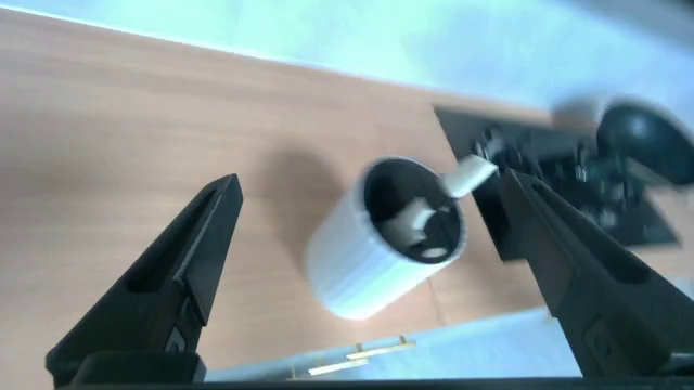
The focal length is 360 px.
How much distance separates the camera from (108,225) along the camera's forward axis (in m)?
0.444

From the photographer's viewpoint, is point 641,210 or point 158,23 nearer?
point 158,23

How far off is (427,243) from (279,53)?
54.1cm

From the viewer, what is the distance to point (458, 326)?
603 millimetres

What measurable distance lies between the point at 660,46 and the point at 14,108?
1.462 m

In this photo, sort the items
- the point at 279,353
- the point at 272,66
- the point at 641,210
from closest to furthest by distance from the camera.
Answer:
the point at 279,353
the point at 272,66
the point at 641,210

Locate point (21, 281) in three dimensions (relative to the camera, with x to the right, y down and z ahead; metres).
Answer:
(-0.357, 0.092, 0.377)

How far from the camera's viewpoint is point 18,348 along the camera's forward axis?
1.142ft

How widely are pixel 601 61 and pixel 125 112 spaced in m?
1.186

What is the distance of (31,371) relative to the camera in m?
0.344

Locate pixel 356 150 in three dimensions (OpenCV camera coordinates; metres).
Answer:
(0.020, -0.098, 0.725)

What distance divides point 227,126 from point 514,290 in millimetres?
649

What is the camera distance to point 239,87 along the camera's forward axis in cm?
67.3

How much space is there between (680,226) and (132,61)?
1.542 m

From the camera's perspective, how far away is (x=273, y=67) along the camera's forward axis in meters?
0.753

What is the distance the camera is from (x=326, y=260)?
46.4cm

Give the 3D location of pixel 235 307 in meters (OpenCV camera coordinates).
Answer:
(-0.146, 0.145, 0.460)

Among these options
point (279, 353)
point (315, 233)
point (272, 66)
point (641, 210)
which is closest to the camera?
point (279, 353)

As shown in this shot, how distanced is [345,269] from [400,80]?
611mm

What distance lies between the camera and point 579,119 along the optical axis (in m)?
1.223

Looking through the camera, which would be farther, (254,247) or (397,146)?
(397,146)

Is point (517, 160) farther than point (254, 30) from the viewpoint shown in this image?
Yes

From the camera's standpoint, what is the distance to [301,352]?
467mm
